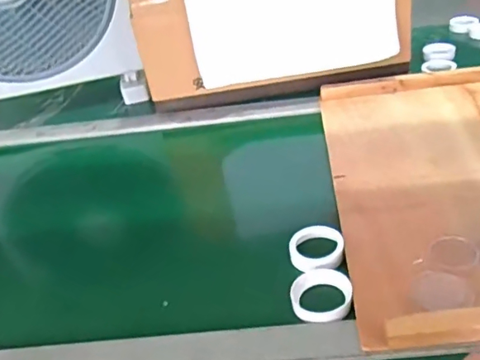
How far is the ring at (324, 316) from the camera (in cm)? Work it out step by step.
Opposite edges: (289, 295), (352, 295)
Physical size ≈ 5.7 cm
Size in pixels = 352 - 289 = 63 px
Focal length ≈ 510 px
Depth = focal length · physical size / size in pixels = 510 · 5.7 / 63 = 46.1 cm
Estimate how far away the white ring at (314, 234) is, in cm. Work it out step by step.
Opposite edges: (288, 248), (344, 248)
Physical size ≈ 5.5 cm
Size in pixels = 344 - 288 = 56 px
Depth = focal length · physical size / size in pixels = 510 · 5.5 / 56 = 50.1 cm
